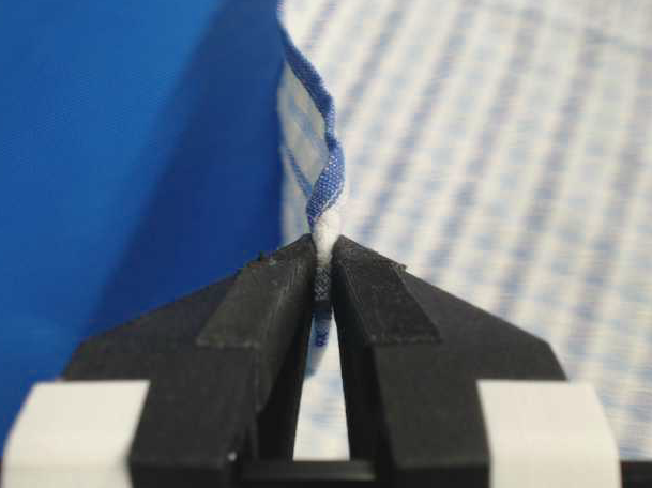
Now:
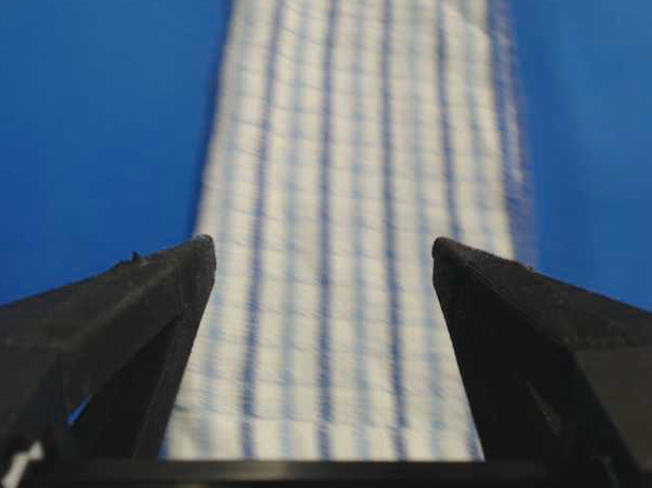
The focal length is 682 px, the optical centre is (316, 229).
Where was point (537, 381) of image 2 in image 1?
on the gripper
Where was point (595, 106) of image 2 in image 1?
out of view
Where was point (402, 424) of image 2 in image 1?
out of view
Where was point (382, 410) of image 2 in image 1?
out of view
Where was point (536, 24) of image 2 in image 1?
out of view
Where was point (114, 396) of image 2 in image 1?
on the gripper
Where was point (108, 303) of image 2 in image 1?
on the gripper
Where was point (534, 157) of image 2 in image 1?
out of view
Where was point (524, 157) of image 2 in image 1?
out of view
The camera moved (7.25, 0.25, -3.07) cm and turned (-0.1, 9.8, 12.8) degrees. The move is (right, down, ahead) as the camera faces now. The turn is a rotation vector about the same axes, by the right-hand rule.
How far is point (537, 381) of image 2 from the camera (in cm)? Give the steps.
Same point in image 1: it moves with the camera, so can't triangulate
Depth ≈ 10.2 cm
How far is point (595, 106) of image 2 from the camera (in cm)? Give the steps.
Same point in image 1: out of view, so can't triangulate
Depth ≈ 32.4 cm
